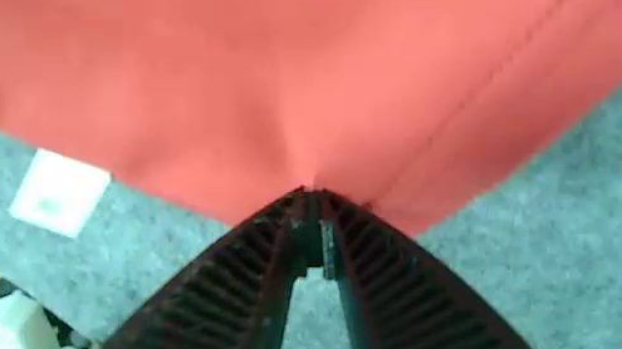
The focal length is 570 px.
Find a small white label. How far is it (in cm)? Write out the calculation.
Location: (58, 191)
Edge pixels: (23, 179), (94, 208)
Size in the image = √((94 - 23)² + (208 - 179)²) = 77 px
Actual size ≈ 2.2 cm
Distance from the camera = focal length × actual size / size in the image = 570 × 2.2 / 77 = 16.3 cm
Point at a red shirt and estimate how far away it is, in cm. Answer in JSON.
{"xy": [341, 0], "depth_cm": 12.7}
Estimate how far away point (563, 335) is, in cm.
17.6
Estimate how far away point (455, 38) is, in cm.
12.6
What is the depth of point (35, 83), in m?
0.147
